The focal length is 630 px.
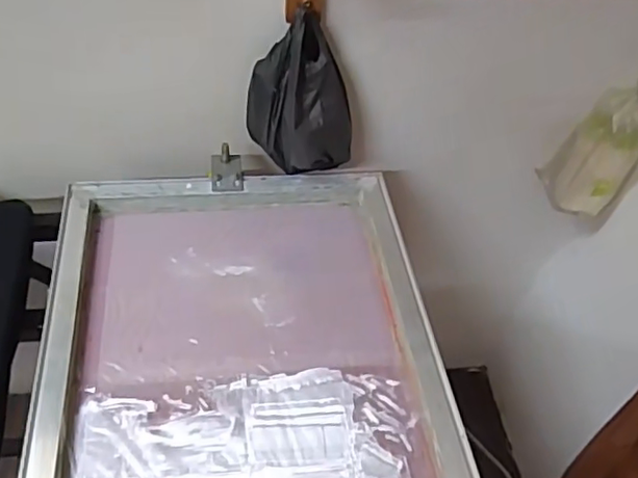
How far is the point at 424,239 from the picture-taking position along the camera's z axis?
1.47 metres

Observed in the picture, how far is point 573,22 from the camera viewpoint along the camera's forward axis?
106.2cm

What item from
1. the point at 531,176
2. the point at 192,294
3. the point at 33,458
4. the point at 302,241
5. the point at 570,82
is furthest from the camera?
the point at 531,176

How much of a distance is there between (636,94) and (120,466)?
0.91m

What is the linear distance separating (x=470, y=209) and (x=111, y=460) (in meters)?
0.95

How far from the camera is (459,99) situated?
1252 millimetres

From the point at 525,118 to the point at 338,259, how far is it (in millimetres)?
542

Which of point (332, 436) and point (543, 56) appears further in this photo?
point (543, 56)

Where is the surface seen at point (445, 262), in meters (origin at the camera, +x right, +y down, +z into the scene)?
(0.293, 0.055, 1.473)

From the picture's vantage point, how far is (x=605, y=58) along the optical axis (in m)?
1.05

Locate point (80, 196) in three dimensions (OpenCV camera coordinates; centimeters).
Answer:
(-34.0, -6.0, 88.3)

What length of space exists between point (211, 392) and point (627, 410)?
757 mm

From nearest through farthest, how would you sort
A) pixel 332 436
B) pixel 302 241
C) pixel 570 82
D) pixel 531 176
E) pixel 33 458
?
pixel 33 458, pixel 332 436, pixel 302 241, pixel 570 82, pixel 531 176

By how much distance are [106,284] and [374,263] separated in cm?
36.0

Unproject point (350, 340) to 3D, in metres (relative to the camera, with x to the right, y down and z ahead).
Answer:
(0.039, 0.129, 0.801)

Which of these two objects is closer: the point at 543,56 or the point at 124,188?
the point at 124,188

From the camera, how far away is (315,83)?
2.874 feet

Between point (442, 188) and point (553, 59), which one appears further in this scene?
point (442, 188)

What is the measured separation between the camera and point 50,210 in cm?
92.9

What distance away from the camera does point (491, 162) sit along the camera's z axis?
1297mm

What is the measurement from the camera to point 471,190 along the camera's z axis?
4.418 feet

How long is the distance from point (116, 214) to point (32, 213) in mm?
135

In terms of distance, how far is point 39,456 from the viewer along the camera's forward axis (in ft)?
2.02
